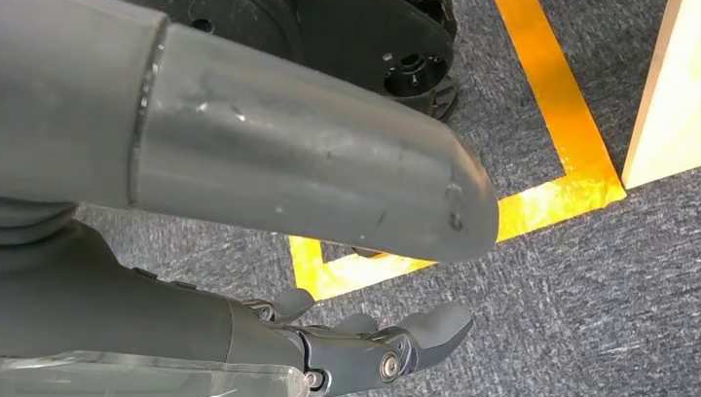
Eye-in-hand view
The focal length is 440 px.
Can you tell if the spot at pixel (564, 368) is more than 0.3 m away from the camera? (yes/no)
yes

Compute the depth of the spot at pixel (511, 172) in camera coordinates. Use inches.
28.5 in or so.

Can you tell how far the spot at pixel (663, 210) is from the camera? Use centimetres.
It's 60.1 cm away.

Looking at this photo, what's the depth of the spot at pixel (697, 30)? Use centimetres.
Maybe 32.1 cm.

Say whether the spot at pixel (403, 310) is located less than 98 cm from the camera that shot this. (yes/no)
yes

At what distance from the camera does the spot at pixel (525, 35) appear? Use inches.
Roughly 31.0 in.

